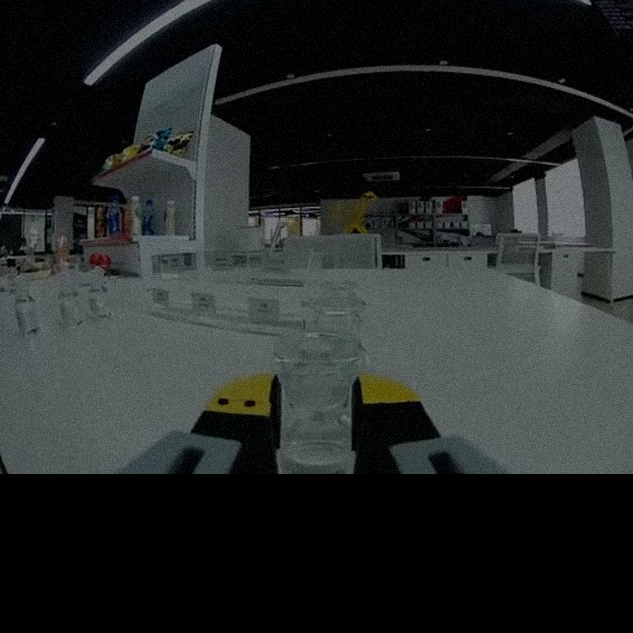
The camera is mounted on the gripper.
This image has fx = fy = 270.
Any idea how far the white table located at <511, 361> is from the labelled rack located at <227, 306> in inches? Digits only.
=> 15.6
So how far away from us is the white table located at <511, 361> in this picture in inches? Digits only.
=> 8.2
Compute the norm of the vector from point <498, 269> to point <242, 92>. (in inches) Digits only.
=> 136.2
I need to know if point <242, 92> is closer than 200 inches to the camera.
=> Yes
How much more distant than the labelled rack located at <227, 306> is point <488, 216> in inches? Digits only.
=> 184.1
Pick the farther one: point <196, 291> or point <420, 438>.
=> point <196, 291>
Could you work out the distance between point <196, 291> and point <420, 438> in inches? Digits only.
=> 17.1
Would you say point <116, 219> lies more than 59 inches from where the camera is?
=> No
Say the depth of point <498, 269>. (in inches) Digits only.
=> 80.0
